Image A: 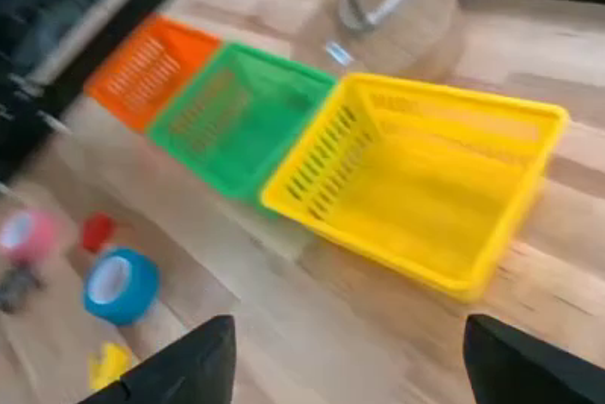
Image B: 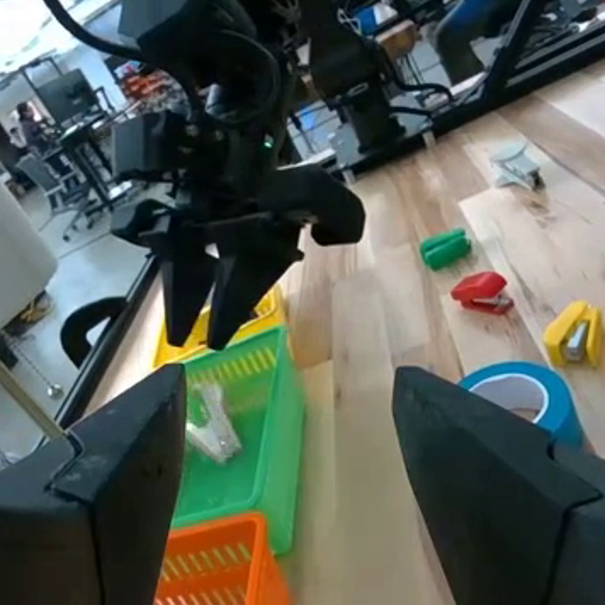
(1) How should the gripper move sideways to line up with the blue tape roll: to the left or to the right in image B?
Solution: Right.
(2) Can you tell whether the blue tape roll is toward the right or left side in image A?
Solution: Left.
